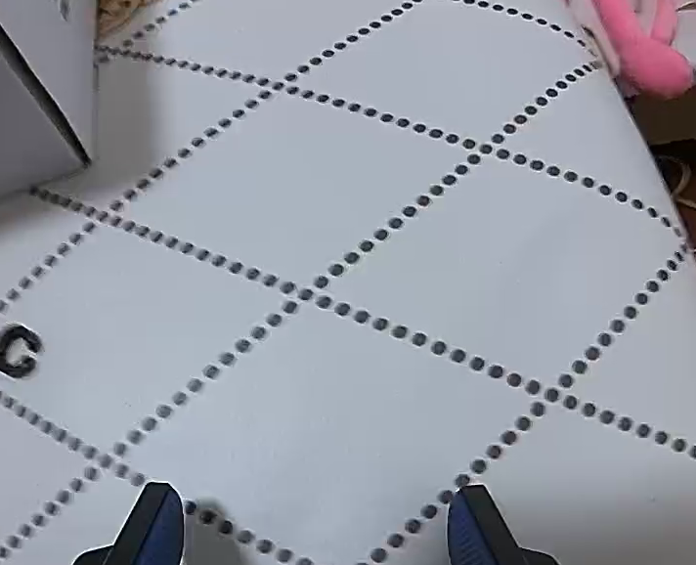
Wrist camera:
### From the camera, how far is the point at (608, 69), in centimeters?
Roughly 47.6 cm

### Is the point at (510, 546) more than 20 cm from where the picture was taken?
No

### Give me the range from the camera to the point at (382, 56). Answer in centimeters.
Roughly 17.5 cm

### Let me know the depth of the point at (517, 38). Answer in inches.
Roughly 6.9 in

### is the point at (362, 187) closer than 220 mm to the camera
Yes

